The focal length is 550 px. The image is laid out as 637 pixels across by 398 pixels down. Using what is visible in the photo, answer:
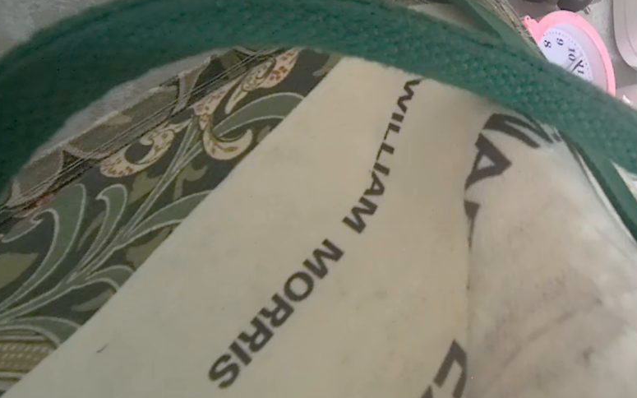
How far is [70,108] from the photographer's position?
79mm

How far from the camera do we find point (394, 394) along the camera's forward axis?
0.097 metres

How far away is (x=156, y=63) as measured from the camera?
78mm

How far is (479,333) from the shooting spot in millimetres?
83

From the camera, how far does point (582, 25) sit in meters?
0.406

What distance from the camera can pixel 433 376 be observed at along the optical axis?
96 mm

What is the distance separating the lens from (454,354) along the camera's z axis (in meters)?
0.096

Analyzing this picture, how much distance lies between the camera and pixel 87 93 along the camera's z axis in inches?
3.09
